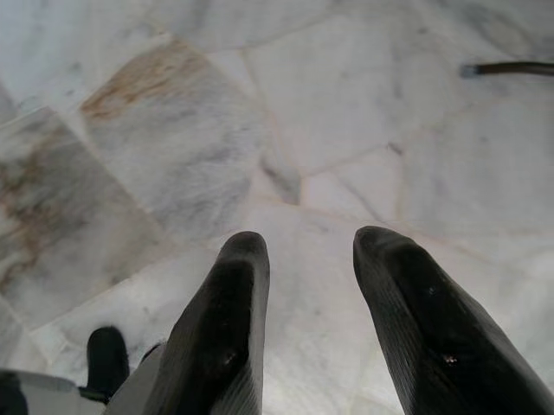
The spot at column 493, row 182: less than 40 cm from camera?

No.

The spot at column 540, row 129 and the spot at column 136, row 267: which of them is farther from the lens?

spot at column 540, row 129

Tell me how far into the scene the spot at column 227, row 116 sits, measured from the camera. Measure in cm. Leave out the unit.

74.8

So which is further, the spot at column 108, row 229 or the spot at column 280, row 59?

spot at column 280, row 59

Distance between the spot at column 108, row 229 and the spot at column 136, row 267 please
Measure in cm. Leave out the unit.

9.8

